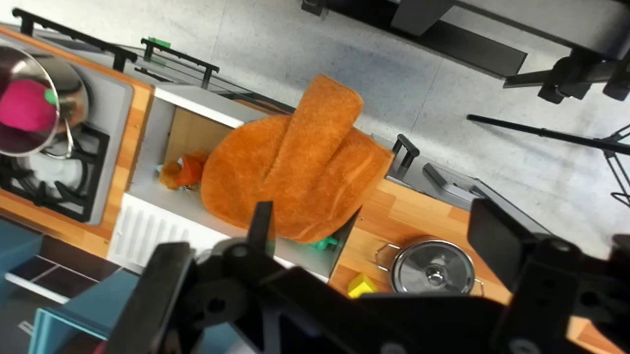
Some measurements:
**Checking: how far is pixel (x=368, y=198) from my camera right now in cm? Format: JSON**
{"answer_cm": 49.3}

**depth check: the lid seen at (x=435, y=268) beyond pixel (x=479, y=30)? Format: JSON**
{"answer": false}

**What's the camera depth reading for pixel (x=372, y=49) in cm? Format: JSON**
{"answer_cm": 107.8}

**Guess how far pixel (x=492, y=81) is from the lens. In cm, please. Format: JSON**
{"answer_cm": 106.4}

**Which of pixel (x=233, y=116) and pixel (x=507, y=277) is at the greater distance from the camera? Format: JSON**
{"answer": "pixel (x=233, y=116)"}

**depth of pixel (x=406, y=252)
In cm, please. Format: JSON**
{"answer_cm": 49.0}

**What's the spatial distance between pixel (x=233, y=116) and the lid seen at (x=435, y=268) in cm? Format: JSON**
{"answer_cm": 34.7}

